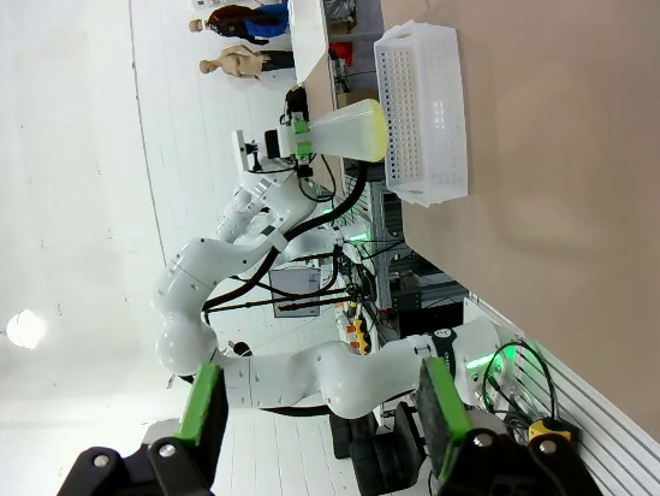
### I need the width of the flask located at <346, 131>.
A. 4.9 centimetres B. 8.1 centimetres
B

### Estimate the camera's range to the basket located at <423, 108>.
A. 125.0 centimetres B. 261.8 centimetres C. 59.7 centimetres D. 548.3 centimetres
C

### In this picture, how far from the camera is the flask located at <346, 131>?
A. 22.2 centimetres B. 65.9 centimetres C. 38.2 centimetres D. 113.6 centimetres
B

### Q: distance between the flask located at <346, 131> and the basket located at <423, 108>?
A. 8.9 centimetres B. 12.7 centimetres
B

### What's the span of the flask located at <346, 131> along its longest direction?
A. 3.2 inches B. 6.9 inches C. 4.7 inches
C

